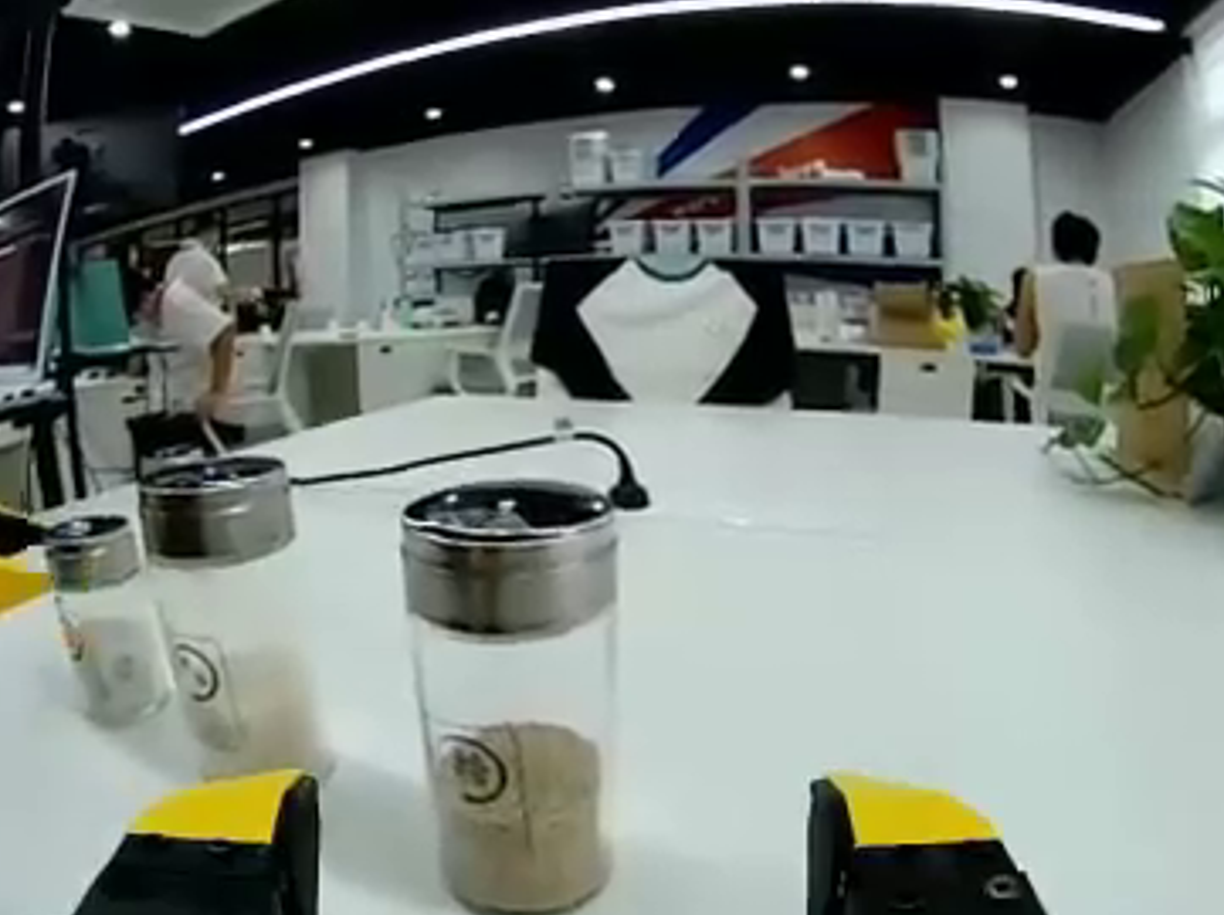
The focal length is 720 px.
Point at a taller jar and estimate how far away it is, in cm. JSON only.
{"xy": [506, 557], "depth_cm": 15.4}
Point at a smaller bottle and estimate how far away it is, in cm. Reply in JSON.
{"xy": [218, 523], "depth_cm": 20.1}
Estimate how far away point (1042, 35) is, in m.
3.25
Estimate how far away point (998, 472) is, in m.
0.68
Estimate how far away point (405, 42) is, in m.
4.01
